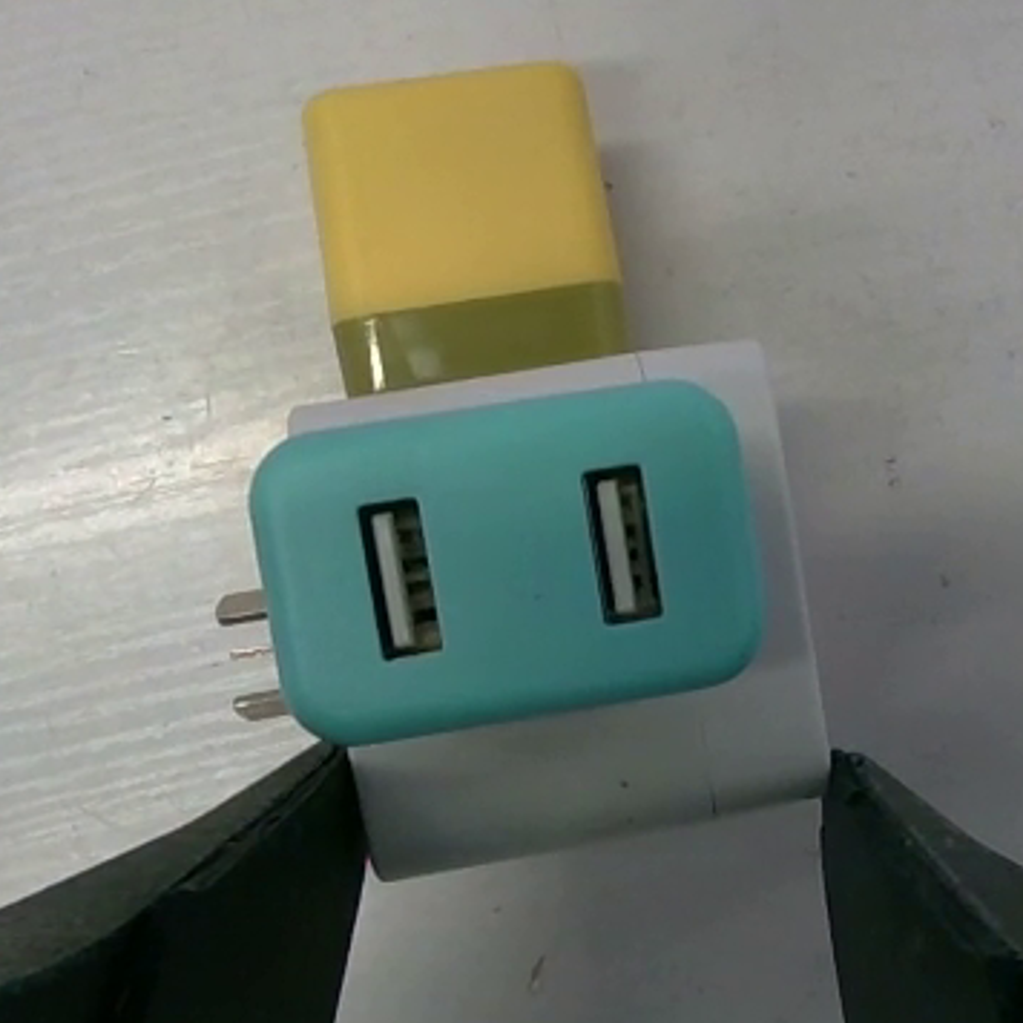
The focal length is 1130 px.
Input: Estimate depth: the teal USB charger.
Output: 111 millimetres
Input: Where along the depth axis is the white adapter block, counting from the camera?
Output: 138 millimetres
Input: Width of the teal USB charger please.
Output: 31 millimetres
